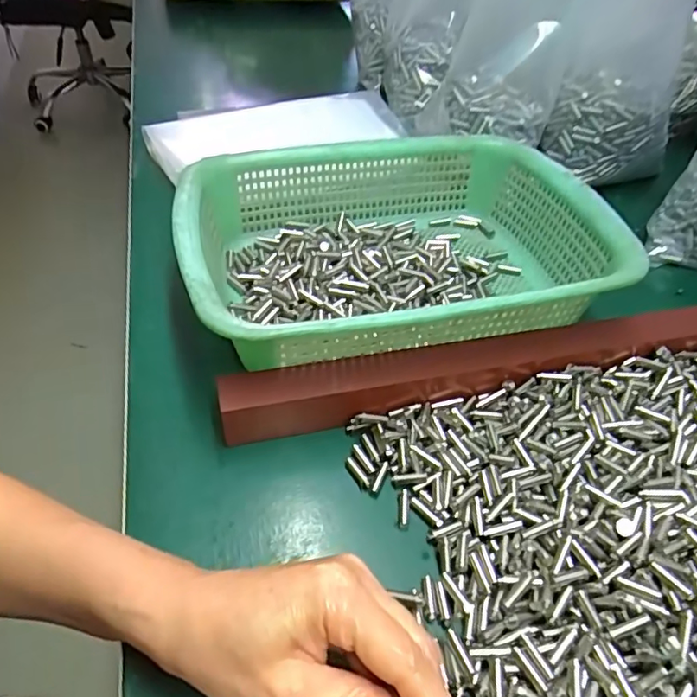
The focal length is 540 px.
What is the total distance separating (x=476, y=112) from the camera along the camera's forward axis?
519mm

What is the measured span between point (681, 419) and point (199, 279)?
0.313 m

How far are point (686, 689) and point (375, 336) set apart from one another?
0.222m

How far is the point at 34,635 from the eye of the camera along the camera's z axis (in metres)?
0.452

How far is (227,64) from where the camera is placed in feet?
3.172

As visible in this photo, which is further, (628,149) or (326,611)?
(628,149)

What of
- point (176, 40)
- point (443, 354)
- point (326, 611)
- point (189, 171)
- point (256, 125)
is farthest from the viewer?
point (176, 40)

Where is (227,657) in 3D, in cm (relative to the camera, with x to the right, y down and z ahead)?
(-4.4, 11.4, 19.8)

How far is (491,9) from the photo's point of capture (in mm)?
492

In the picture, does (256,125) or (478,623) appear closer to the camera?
(478,623)

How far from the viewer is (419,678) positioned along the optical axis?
0.617ft

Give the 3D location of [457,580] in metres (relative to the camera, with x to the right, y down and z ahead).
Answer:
(0.056, 0.119, 0.277)

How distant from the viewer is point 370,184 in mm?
474

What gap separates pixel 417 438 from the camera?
1.081 ft

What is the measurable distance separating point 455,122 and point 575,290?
28.4cm

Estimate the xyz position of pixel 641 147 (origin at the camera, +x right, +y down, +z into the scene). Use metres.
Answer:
(0.294, -0.202, 0.541)

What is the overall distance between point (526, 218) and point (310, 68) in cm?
71.6

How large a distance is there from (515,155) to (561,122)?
0.129 meters

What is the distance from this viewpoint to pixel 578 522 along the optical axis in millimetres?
294

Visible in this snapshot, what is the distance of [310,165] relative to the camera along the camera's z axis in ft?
1.478

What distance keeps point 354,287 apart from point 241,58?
768mm

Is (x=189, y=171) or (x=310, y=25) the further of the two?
(x=310, y=25)

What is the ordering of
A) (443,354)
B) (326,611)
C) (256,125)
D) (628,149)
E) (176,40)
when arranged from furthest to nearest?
(176,40) → (256,125) → (628,149) → (443,354) → (326,611)
